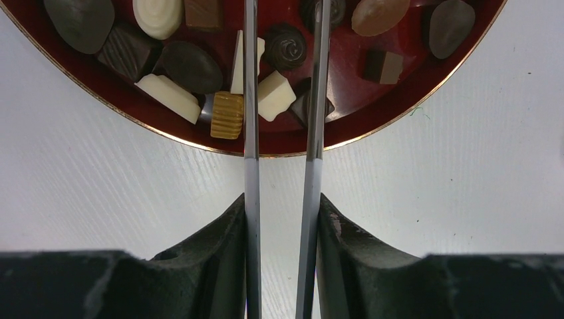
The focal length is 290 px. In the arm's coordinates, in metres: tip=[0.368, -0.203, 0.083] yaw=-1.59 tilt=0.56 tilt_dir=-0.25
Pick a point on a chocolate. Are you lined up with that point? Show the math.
Chocolate: pixel (81, 18)
Spot straight below the gripper: (270, 153)
Gap right in the image ≈ -0.100 m
Gap up in the image ≈ 0.088 m
Image right, in the arm's axes = (cos(yaw), sin(yaw)) = (cos(-1.59), sin(-1.59)) = (-0.019, -1.000)
Image up, in the arm's axes = (-sin(yaw), cos(yaw)) = (1.000, -0.019)
Move = gap right · image right + gap up · image up = -0.100 · (-0.019, -1.000) + 0.088 · (1.000, -0.019) = (0.090, 0.098) m
Target = tip + move = (0.368, -0.203) + (0.090, 0.098) = (0.458, -0.105) m
Distance to move = √(0.090² + 0.098²) = 0.133 m
Lined up (within 0.02 m)? 0.133 ≥ 0.02, so no
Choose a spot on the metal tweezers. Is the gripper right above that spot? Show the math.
Metal tweezers: pixel (314, 157)
Spot straight below the gripper: (270, 153)
Gap right in the image ≈ 0.008 m
Gap up in the image ≈ 0.031 m
Image right, in the arm's axes = (cos(yaw), sin(yaw)) = (cos(-1.59), sin(-1.59)) = (-0.019, -1.000)
Image up, in the arm's axes = (-sin(yaw), cos(yaw)) = (1.000, -0.019)
Move = gap right · image right + gap up · image up = 0.008 · (-0.019, -1.000) + 0.031 · (1.000, -0.019) = (0.031, -0.009) m
Target = tip + move = (0.368, -0.203) + (0.031, -0.009) = (0.399, -0.212) m
Distance to move = √(0.031² + (-0.009)²) = 0.032 m
Lined up (within 0.02 m)? 0.032 ≥ 0.02, so no
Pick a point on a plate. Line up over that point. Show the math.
Plate: pixel (370, 104)
Spot straight below the gripper: (270, 153)
Gap right in the image ≈ 0.071 m
Gap up in the image ≈ 0.036 m
Image right, in the arm's axes = (cos(yaw), sin(yaw)) = (cos(-1.59), sin(-1.59)) = (-0.019, -1.000)
Image up, in the arm's axes = (-sin(yaw), cos(yaw)) = (1.000, -0.019)
Move = gap right · image right + gap up · image up = 0.071 · (-0.019, -1.000) + 0.036 · (1.000, -0.019) = (0.035, -0.072) m
Target = tip + move = (0.368, -0.203) + (0.035, -0.072) = (0.403, -0.275) m
Distance to move = √(0.035² + (-0.072)²) = 0.080 m
Lined up already (within 0.02 m)? 0.080 ≥ 0.02, so no
